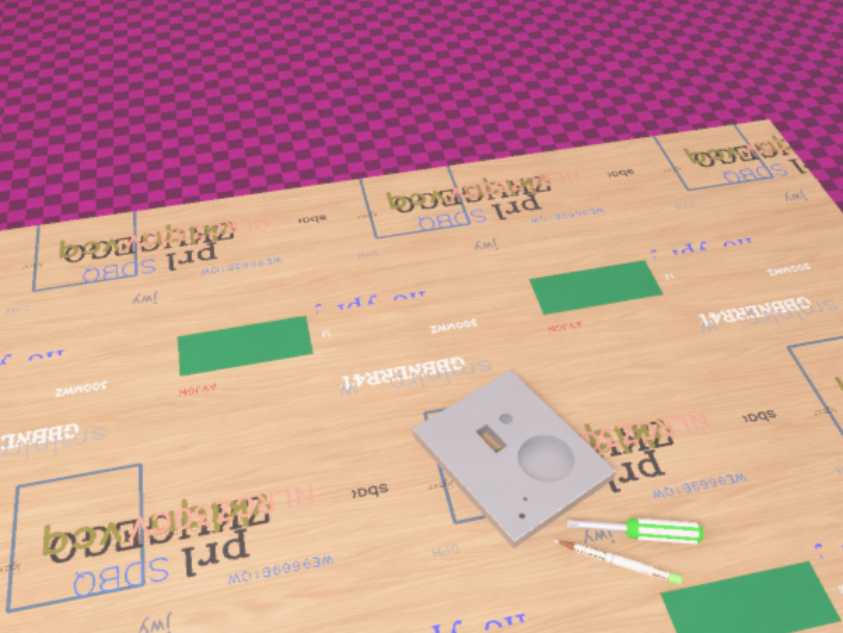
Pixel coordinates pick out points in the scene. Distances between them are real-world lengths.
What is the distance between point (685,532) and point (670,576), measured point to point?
4.0 cm
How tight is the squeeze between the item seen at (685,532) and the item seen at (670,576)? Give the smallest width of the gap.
1.2 cm
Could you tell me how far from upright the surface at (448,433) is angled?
90 degrees
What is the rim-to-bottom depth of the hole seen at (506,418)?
0.7 cm
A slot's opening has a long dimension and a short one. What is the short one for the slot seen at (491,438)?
1.4 cm
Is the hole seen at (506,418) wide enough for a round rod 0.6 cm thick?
yes
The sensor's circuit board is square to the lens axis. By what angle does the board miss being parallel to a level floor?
43 degrees
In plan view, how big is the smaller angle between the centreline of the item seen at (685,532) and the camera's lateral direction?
5 degrees
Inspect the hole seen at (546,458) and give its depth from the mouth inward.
1.1 cm
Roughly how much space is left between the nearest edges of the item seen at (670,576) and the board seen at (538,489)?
1.5 cm
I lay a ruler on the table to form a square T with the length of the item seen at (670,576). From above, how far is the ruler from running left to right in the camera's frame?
69 degrees
